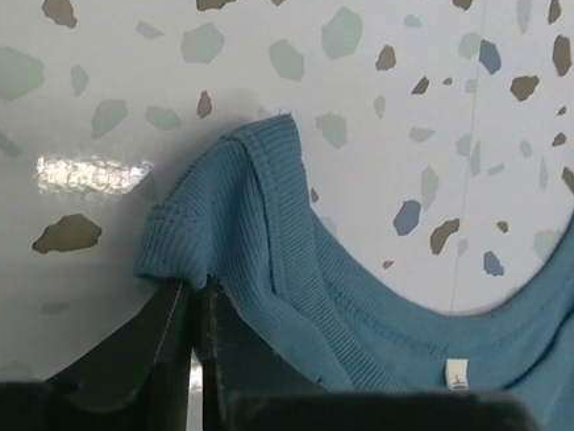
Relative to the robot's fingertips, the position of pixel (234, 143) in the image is higher.
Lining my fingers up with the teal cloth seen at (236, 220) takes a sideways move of 1.2 cm to the right.
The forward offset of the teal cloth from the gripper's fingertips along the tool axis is 2.2 cm.
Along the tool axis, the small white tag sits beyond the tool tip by 1.0 cm.
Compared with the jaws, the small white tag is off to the right.
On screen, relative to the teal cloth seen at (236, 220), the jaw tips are lower.
